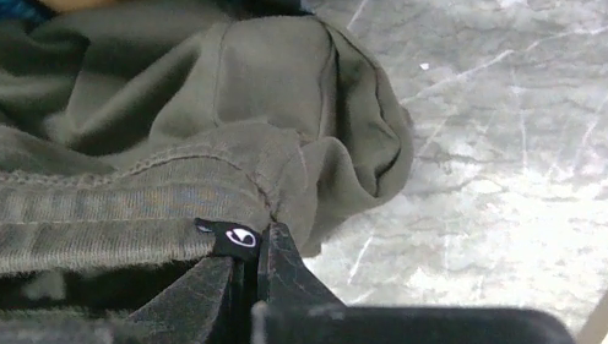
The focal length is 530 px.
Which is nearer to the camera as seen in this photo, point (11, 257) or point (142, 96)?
point (11, 257)

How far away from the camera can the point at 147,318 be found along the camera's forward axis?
79 millimetres

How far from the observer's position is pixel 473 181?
302 mm

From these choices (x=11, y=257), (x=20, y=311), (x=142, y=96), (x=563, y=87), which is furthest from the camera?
(x=563, y=87)

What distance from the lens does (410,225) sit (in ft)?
1.013

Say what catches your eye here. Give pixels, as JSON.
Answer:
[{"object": "shorts", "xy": [0, 209]}]

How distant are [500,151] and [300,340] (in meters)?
0.289

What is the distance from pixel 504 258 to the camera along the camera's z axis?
0.301 m

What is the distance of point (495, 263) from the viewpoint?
30.2 centimetres

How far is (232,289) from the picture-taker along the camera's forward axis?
93mm

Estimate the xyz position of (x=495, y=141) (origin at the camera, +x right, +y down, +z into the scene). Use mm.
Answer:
(106, -17, 299)

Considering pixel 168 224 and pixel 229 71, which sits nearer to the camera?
pixel 168 224

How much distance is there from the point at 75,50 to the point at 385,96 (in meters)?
0.143

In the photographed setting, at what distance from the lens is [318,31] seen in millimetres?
221

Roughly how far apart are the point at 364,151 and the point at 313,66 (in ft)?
0.153

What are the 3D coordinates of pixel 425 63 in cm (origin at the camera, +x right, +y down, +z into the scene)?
(6.9, -6.2, 30.4)

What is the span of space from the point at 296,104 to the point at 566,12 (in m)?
0.183

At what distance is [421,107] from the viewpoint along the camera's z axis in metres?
0.305
